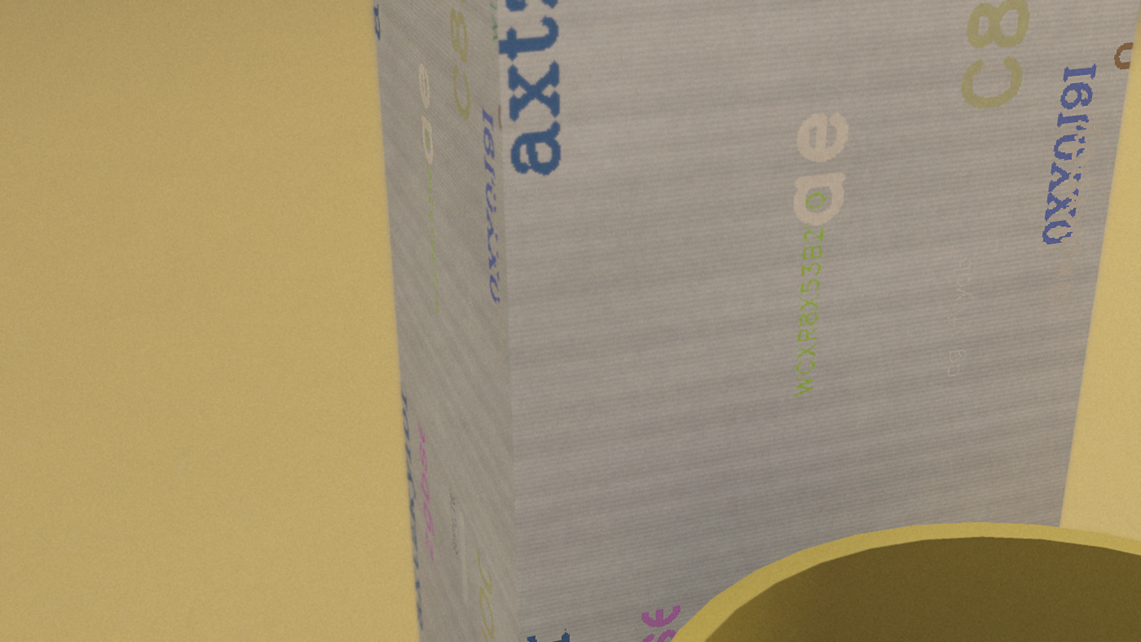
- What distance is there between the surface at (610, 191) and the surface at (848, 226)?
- Around 3.0 centimetres.
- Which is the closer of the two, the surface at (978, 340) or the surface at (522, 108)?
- The surface at (522, 108) is nearer.
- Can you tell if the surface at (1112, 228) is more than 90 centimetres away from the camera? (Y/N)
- N.
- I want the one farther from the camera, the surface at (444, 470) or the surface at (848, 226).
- The surface at (444, 470) is more distant.
